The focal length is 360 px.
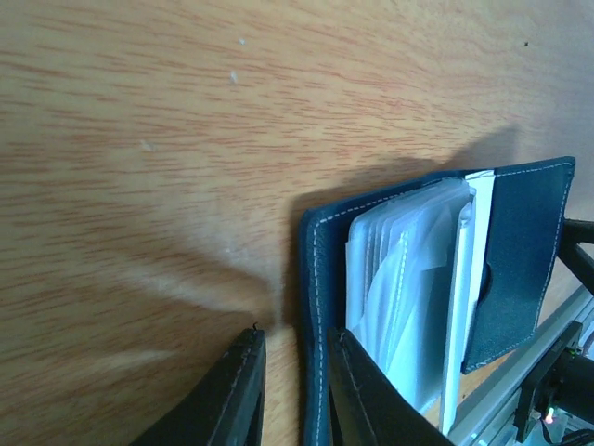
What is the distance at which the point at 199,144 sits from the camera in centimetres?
7.4

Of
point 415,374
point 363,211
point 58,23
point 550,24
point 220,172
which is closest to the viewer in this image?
point 58,23

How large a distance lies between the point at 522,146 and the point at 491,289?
92 millimetres

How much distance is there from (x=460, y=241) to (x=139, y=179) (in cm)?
10.3

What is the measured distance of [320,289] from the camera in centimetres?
9.9

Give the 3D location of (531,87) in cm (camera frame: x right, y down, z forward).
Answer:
(12.6, -7.0, 19.0)

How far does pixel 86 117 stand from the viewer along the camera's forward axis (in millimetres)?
60

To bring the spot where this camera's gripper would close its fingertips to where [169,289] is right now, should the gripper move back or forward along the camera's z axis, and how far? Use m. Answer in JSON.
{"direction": "back", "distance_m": 0.018}

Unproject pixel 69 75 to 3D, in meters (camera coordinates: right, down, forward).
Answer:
(-0.036, -0.023, 0.057)

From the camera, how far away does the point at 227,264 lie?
8.6 cm

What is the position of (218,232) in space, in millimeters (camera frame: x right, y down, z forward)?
(-17, 3, 82)

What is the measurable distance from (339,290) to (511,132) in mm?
144

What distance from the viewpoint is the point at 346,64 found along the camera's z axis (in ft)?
0.32

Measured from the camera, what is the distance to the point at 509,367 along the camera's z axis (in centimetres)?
31.4

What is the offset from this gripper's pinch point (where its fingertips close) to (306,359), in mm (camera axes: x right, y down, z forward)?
(3, 8, 13)

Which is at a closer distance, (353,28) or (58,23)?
(58,23)

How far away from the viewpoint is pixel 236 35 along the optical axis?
7.4cm

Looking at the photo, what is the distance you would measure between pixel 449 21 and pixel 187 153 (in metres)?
0.11

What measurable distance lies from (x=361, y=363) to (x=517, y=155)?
179mm

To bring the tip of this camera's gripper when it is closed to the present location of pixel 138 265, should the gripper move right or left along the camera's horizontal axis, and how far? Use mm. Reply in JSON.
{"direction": "left", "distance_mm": 31}

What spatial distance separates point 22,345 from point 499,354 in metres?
0.20

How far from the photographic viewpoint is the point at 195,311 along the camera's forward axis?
0.271ft

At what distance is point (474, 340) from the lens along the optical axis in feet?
0.54

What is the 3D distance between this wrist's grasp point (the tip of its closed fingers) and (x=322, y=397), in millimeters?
25

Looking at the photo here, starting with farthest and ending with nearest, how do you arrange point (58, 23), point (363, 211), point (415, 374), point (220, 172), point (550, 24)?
point (550, 24) > point (415, 374) > point (363, 211) > point (220, 172) > point (58, 23)

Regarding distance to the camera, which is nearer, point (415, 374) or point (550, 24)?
point (415, 374)
